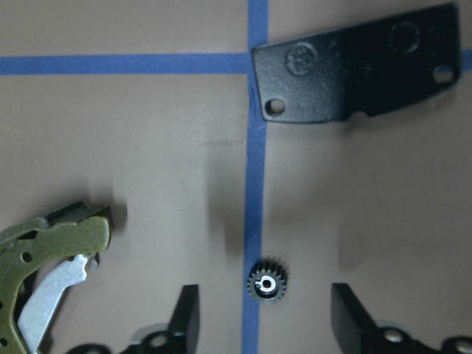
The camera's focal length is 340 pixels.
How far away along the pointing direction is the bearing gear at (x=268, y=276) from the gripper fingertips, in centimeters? About 2.7 cm along the axis.
